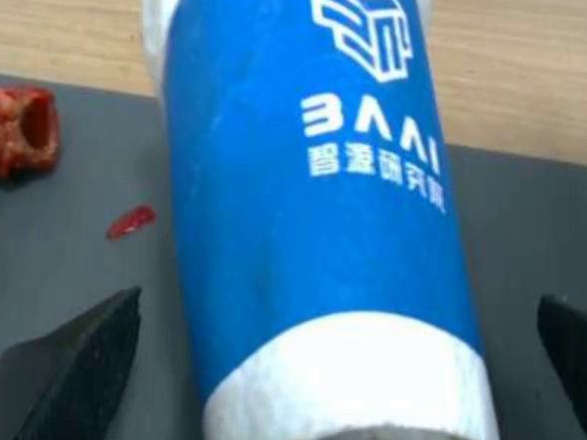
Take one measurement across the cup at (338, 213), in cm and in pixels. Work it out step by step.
True size ≈ 6.7 cm
Opposite edges: (174, 238), (453, 196)
Size in the image = √((453 − 174)² + (238 − 196)²) = 282 px
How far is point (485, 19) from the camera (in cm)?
28.7
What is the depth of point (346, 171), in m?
0.098
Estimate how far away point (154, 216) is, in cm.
18.1
